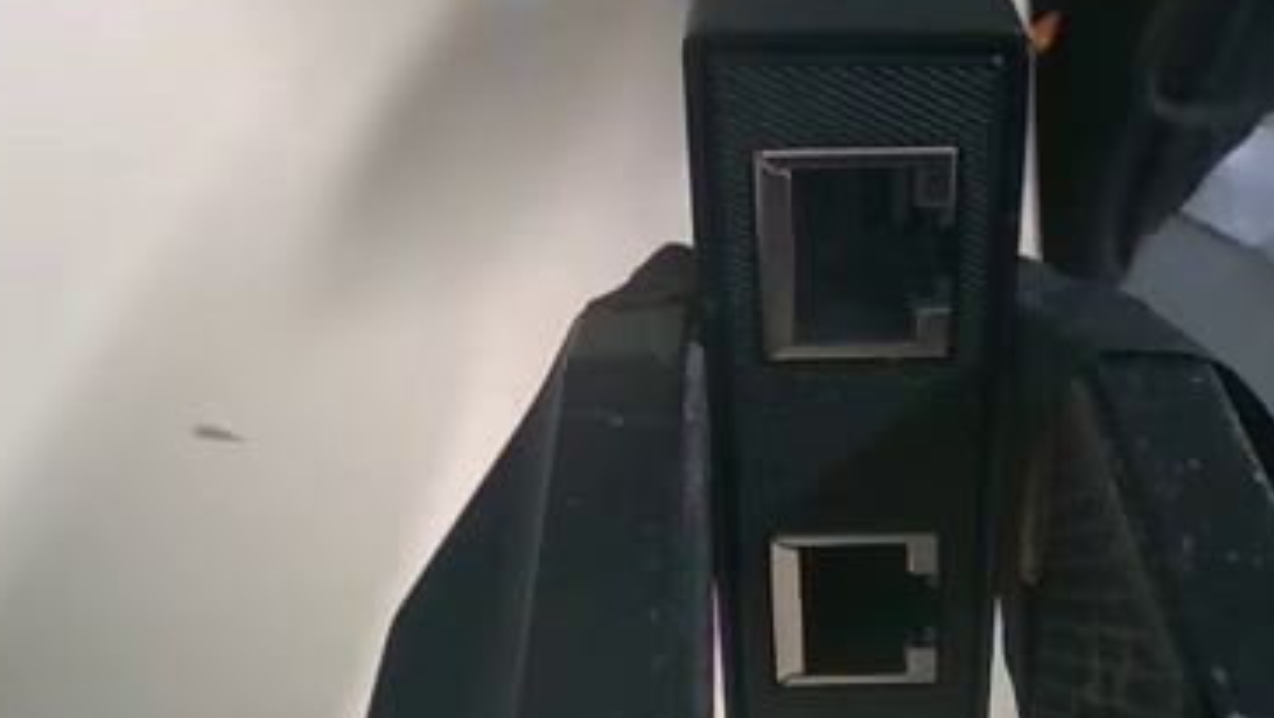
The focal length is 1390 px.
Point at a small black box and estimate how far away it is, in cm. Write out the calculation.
Pixel: (855, 57)
Edges: (698, 252), (1016, 252)
Span in pixels = 1016 - 698 = 318 px
Physical span ≈ 1.9 cm
Distance = focal length × physical span / span in pixels = 1390 × 1.9 / 318 = 8.3 cm
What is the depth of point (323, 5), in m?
0.308
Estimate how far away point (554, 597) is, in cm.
6.2
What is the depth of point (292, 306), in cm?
24.6
